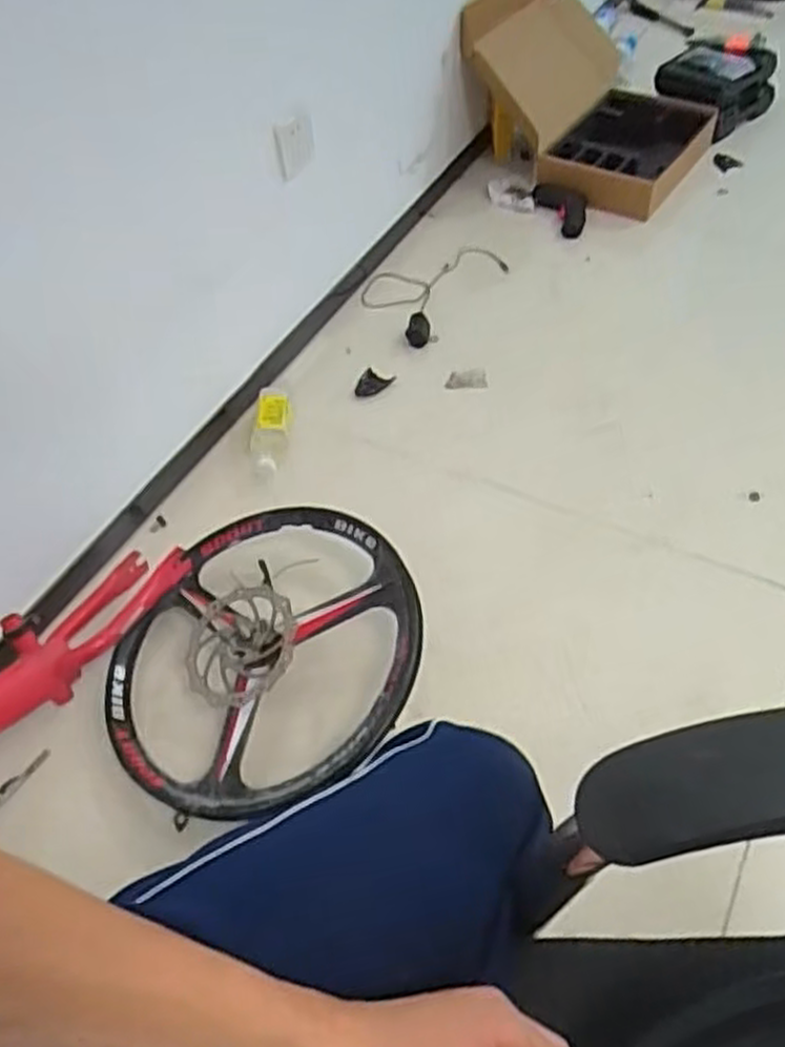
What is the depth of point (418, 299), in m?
1.62
